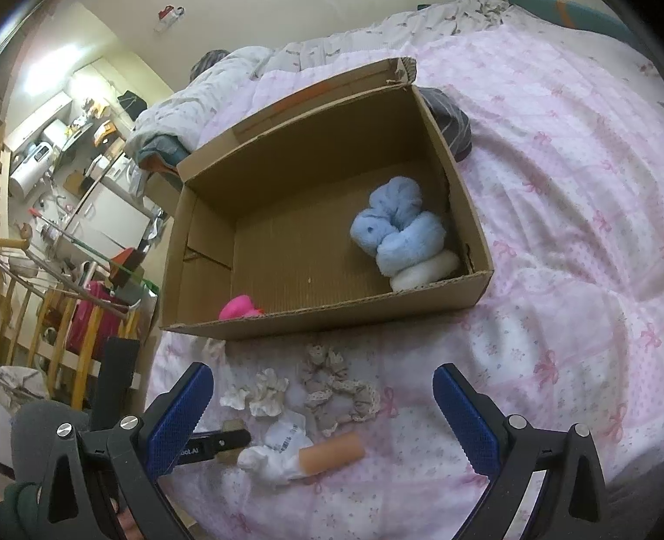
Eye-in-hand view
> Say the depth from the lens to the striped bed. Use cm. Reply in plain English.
I can't find the striped bed in this picture.
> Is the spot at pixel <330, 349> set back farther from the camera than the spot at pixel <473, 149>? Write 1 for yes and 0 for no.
0
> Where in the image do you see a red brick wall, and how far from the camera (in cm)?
I don't see the red brick wall anywhere in the frame.
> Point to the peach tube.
<333, 452>
